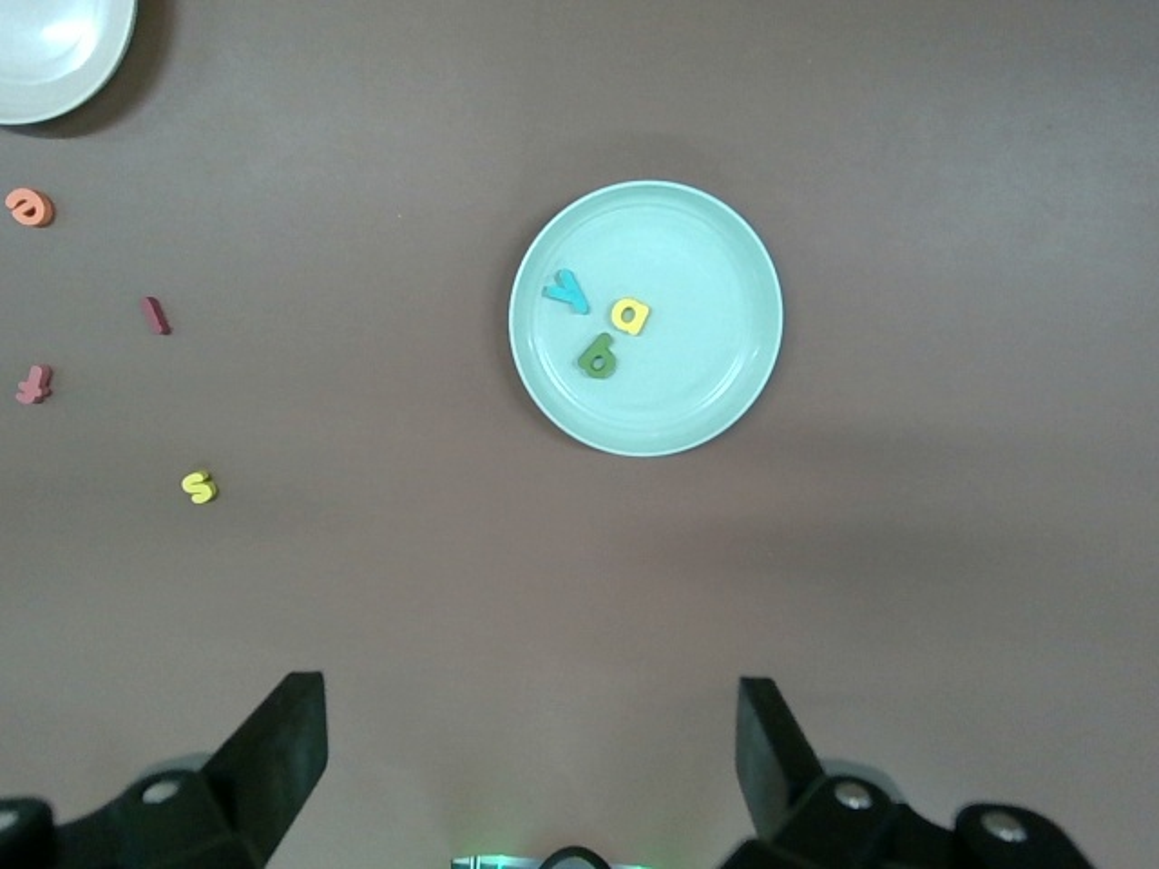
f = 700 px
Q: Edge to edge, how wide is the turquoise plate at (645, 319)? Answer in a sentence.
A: Edge to edge, the turquoise plate at (645, 319) spans 19.6 centimetres.
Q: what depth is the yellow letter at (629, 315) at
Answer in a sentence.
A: The distance between the lens and the yellow letter at (629, 315) is 52.5 centimetres.
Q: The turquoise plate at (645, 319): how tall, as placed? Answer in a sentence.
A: The turquoise plate at (645, 319) rises 2.2 centimetres from the table.
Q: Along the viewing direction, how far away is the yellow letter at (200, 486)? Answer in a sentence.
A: The yellow letter at (200, 486) is at a depth of 55.7 centimetres.
